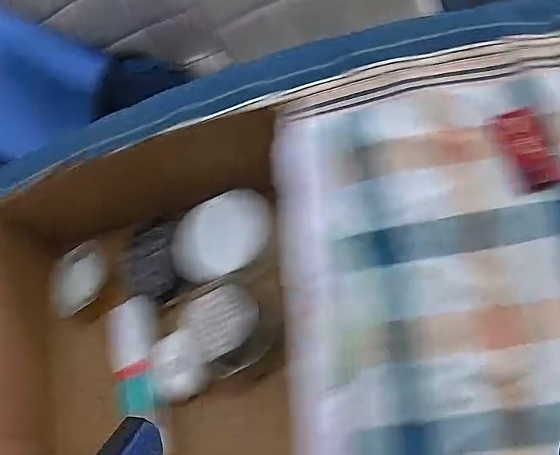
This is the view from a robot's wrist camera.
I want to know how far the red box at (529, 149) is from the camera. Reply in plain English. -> From where the picture was taken, the red box at (529, 149) is about 325 millimetres away.
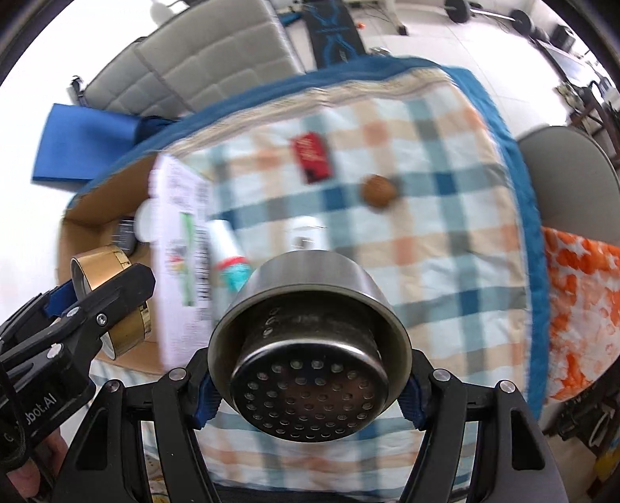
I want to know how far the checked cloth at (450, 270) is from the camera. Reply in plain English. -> From where the picture was taken, the checked cloth at (450, 270) is about 234 millimetres away.
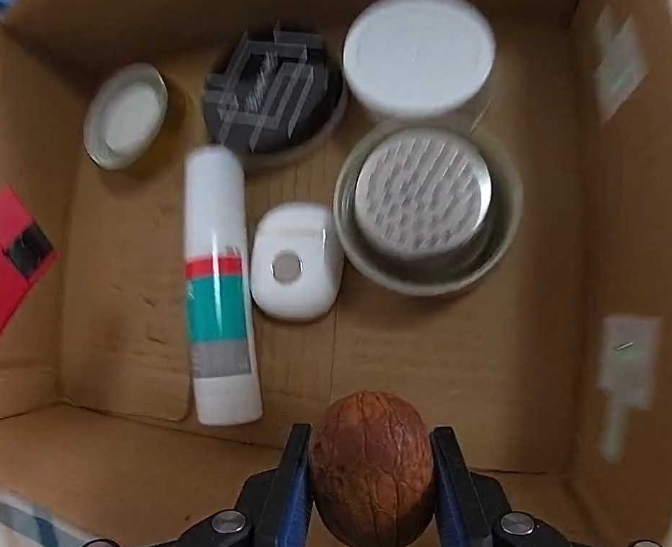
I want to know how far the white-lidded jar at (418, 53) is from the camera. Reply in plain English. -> From where the picture was taken, the white-lidded jar at (418, 53) is about 164 millimetres away.
